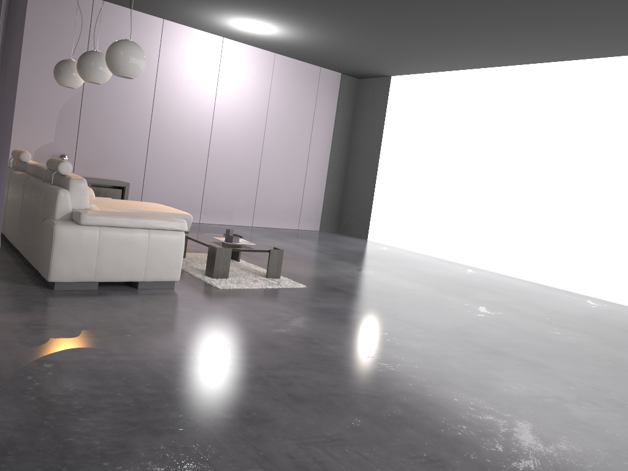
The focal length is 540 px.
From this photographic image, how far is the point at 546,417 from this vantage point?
8.52ft

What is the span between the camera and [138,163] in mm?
8080

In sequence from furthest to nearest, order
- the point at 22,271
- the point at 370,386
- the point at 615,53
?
the point at 615,53
the point at 22,271
the point at 370,386

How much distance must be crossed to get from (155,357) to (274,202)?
7034 mm

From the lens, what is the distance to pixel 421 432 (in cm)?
225

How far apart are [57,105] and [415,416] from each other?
668 centimetres

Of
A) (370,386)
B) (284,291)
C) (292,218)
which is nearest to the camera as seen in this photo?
(370,386)

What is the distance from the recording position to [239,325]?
3412 mm

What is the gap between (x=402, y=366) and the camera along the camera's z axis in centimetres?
306

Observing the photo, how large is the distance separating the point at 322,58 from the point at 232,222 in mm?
3152

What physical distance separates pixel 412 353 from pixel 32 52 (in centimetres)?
636

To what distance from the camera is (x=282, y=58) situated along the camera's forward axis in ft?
30.7

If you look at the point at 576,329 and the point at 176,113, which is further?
the point at 176,113

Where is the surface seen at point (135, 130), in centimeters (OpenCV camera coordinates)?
(-263, -114, 799)

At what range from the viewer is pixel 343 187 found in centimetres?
1062

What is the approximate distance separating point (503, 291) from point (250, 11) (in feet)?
15.3

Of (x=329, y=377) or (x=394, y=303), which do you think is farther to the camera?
(x=394, y=303)

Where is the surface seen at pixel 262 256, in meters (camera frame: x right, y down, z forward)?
(-0.59, 0.56, 6.30)

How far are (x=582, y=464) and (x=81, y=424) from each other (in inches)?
75.7

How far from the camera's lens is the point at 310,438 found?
2.06 meters

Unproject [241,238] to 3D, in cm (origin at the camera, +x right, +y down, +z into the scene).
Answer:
(-71, 29, 530)

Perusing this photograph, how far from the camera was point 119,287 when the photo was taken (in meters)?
3.94

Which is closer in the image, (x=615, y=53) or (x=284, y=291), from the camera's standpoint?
(x=284, y=291)
